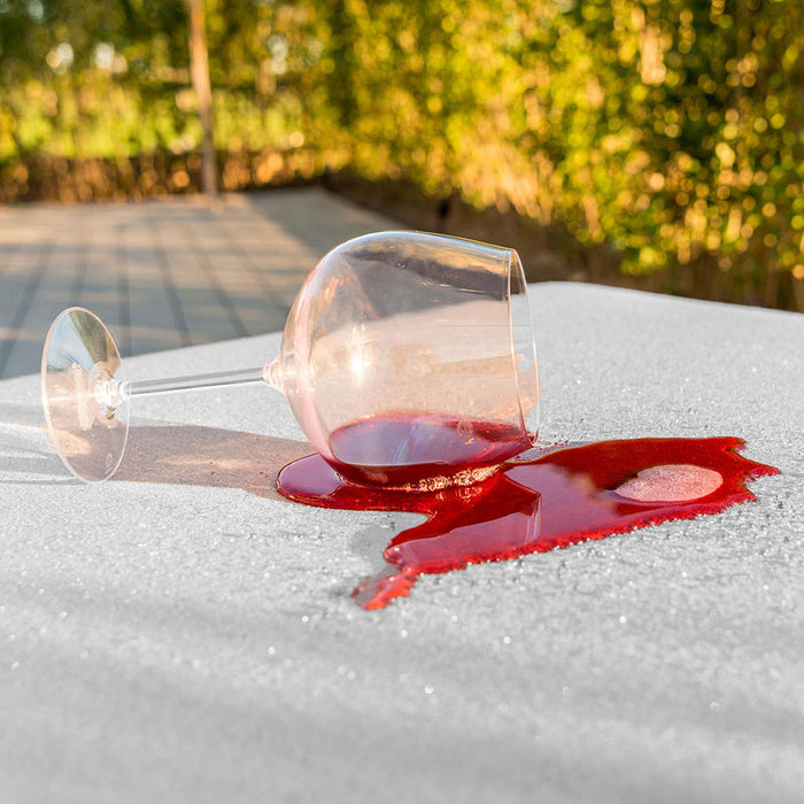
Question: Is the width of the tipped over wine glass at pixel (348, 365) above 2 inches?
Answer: Yes.

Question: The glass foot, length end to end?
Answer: Looks like 2.9 inches.

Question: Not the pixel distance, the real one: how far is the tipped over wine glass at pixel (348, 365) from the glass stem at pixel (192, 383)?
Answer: Straight line: 4.3 inches.

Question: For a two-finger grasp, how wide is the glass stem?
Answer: roughly 0.3 inches

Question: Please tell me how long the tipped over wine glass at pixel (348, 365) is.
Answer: Around 7.7 inches, longest side.

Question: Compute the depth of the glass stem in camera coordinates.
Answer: It's about 27.3 inches away.

